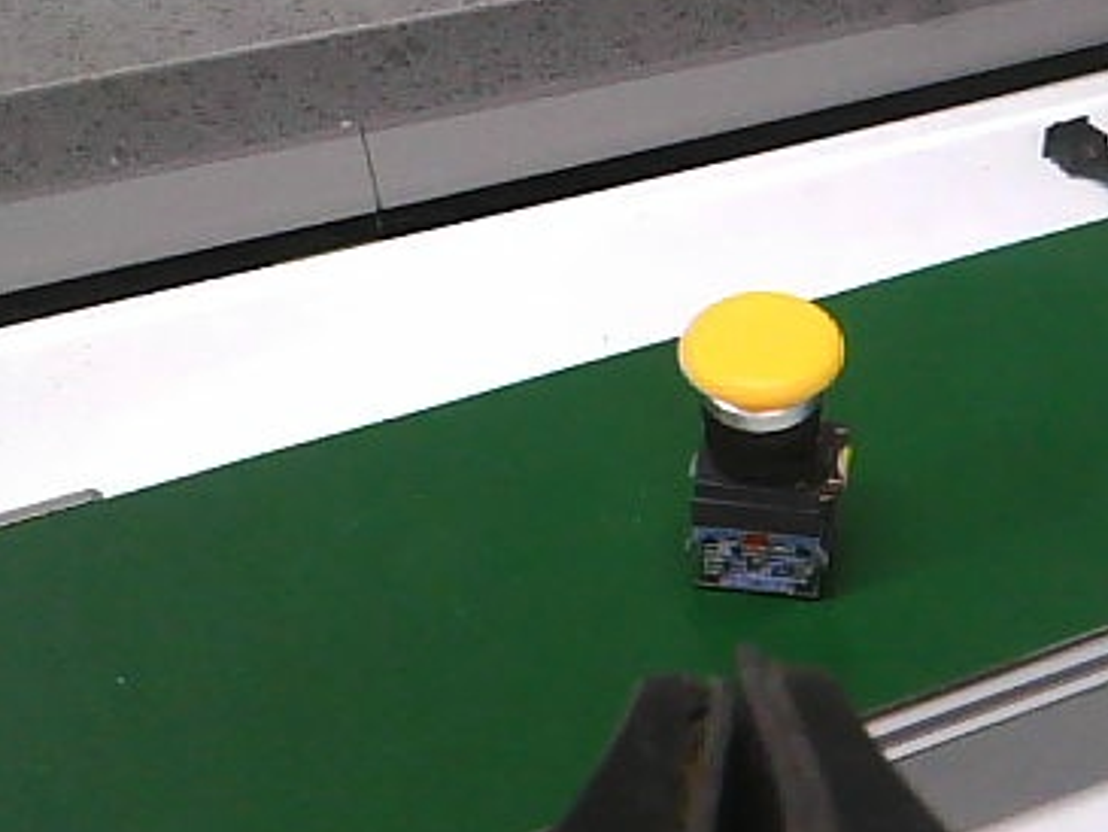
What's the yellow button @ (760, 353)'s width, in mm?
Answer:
37 millimetres
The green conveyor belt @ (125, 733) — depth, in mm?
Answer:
360 millimetres
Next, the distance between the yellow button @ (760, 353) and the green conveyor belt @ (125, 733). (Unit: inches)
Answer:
7.0 inches
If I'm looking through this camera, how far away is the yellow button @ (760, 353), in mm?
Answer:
331 millimetres
